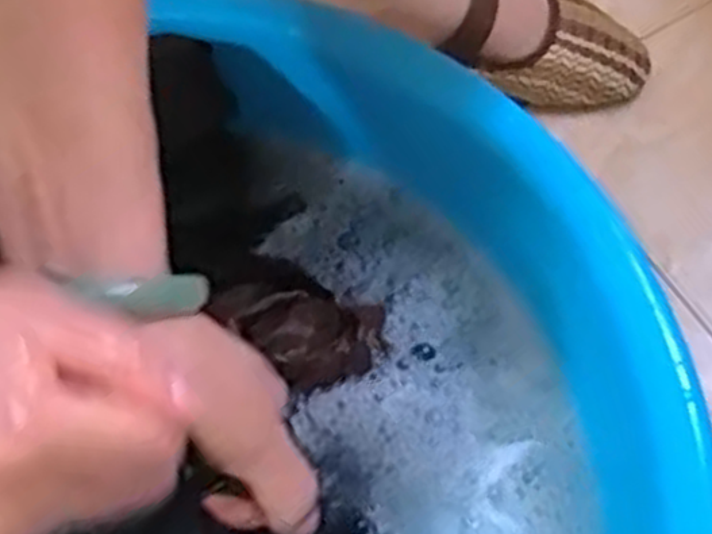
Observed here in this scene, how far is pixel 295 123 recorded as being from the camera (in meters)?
0.527

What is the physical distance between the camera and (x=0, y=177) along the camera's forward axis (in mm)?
346

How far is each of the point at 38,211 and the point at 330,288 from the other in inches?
7.20

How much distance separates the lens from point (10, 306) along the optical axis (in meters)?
0.310

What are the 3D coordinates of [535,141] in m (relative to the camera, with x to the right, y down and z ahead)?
(0.080, -0.056, 0.436)

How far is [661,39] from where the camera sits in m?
0.667

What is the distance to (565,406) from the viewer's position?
1.502 ft

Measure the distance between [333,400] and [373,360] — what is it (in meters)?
0.025

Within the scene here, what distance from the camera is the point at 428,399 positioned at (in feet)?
1.543

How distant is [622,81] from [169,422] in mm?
423

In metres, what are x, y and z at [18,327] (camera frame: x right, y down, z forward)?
(-0.093, 0.015, 0.306)

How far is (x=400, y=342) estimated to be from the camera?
0.483 m

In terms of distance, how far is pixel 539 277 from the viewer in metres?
0.448

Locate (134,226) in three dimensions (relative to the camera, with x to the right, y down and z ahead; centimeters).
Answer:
(-7.1, -1.5, 34.5)

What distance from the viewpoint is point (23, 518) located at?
0.302m
